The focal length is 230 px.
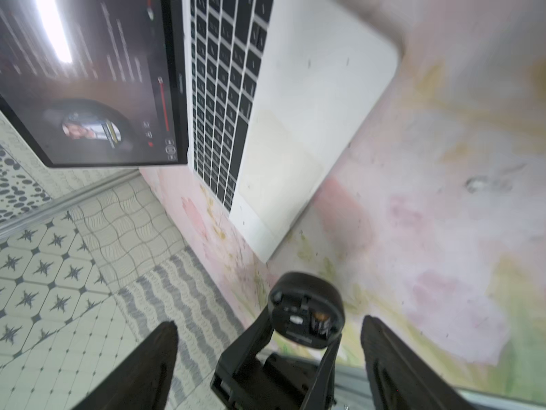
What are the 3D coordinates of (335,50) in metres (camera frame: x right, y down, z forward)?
(0.038, -0.087, 0.137)

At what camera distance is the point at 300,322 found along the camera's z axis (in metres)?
0.181

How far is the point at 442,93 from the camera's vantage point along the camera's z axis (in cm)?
11.8

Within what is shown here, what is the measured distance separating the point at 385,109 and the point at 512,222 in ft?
0.283

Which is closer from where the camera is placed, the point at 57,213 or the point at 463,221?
the point at 463,221

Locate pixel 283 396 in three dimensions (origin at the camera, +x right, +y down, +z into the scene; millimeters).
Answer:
(9, 167, 218)

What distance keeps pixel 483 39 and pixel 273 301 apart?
0.181m

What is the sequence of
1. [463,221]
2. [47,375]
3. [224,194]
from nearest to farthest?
1. [463,221]
2. [224,194]
3. [47,375]

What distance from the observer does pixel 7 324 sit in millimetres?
592

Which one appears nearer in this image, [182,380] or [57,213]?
[182,380]

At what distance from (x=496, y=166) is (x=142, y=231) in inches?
35.29

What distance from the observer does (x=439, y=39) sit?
0.357 ft

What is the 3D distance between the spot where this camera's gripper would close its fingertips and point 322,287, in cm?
7.7

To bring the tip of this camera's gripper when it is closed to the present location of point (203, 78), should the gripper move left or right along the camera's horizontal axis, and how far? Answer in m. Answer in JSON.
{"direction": "left", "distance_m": 0.076}

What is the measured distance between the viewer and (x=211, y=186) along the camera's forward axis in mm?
374

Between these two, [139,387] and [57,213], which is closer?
[139,387]

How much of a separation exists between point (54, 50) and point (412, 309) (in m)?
0.410

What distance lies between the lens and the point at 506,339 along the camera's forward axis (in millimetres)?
153

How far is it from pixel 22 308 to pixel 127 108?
2.301 ft

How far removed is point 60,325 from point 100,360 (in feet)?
0.468

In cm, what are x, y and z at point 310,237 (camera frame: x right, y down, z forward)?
(4.1, 3.3, 25.4)

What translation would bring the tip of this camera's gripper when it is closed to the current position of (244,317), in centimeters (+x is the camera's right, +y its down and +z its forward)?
(-8.3, 25.9, 58.0)

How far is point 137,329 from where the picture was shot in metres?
0.681

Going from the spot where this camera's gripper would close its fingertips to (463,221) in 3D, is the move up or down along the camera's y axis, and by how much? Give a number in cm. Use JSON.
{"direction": "up", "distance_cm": 4.0}

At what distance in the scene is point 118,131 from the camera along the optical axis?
0.316 meters

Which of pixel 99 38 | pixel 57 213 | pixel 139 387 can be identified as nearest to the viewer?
pixel 139 387

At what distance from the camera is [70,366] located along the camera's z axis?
1.972 ft
